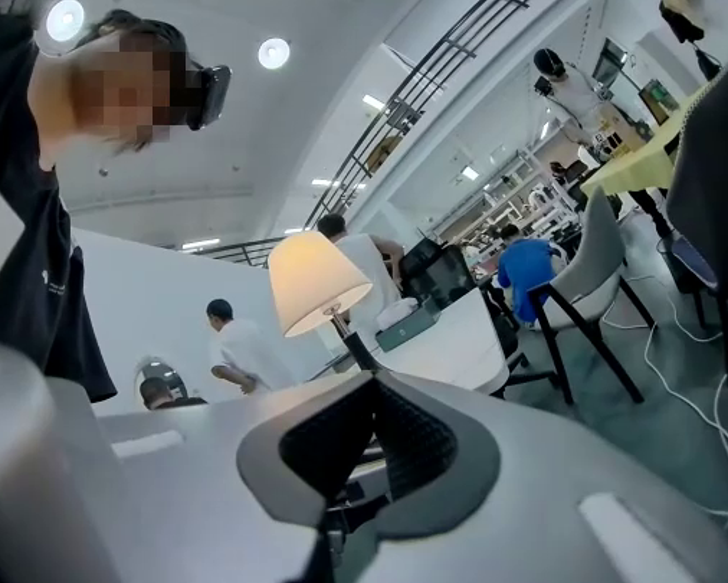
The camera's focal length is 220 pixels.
i need the depth for pixel 481,118
I need it in meters. -> 2.3
Can you tell how far the lamp at 321,284 is from the camera in meters? -> 0.4
In the actual world, pixel 245,261 is how far from the lamp at 321,284 in meters? -> 4.5
